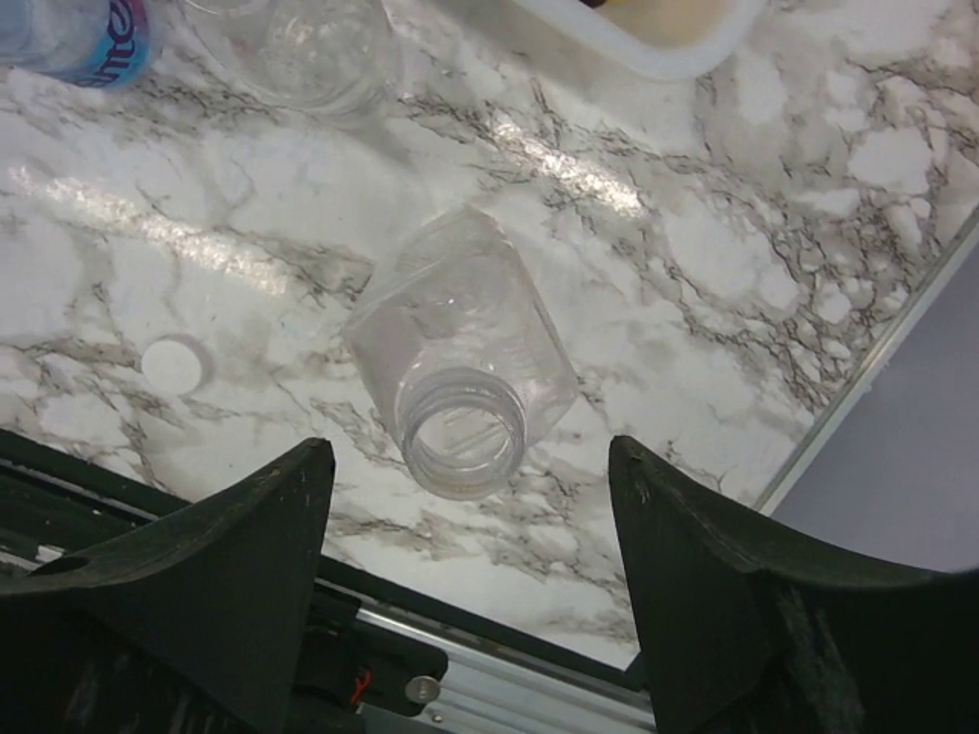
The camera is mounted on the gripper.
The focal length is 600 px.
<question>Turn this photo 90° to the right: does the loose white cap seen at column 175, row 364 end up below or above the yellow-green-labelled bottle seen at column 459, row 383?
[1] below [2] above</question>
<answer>2</answer>
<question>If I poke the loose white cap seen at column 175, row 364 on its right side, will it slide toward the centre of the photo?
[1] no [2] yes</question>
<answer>1</answer>
